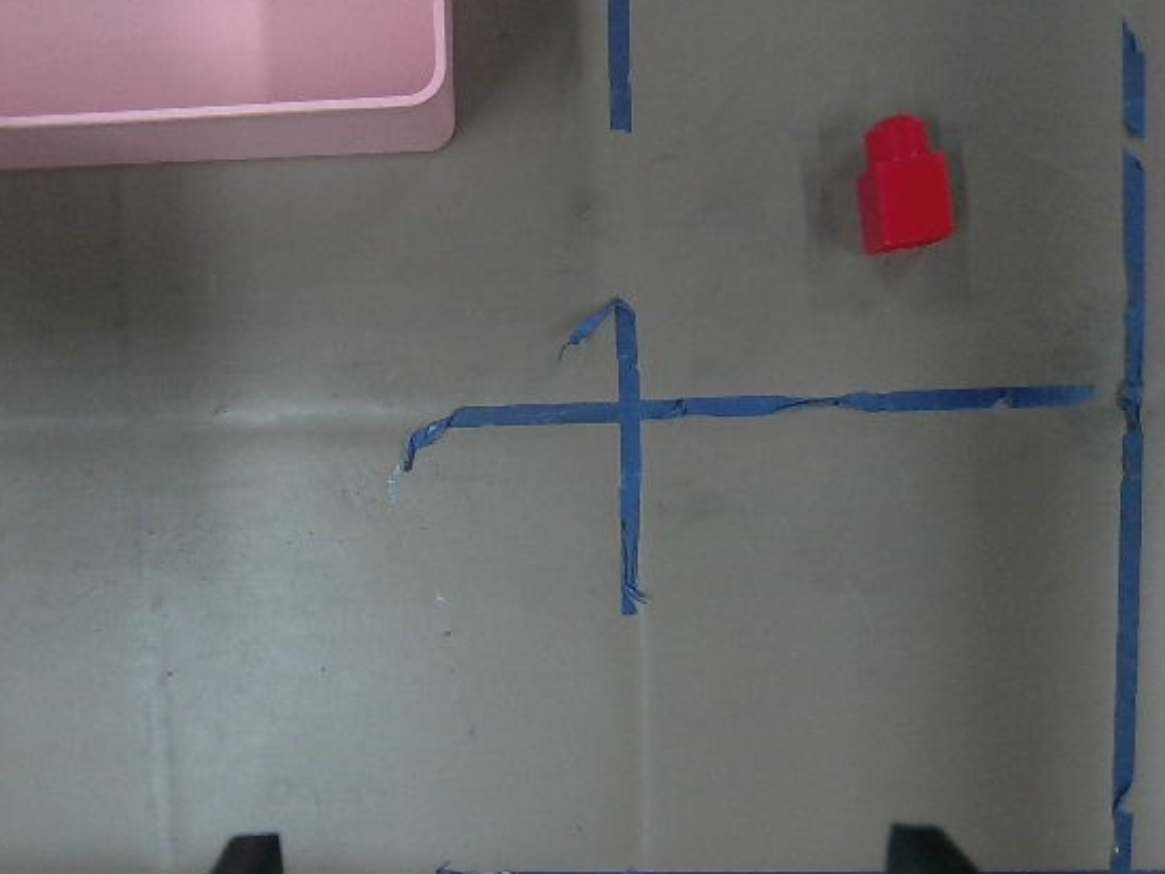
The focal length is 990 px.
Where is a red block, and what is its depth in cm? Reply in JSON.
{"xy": [900, 181], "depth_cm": 43.9}
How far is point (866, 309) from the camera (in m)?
0.474
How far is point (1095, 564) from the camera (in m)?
0.476
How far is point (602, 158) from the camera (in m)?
0.477
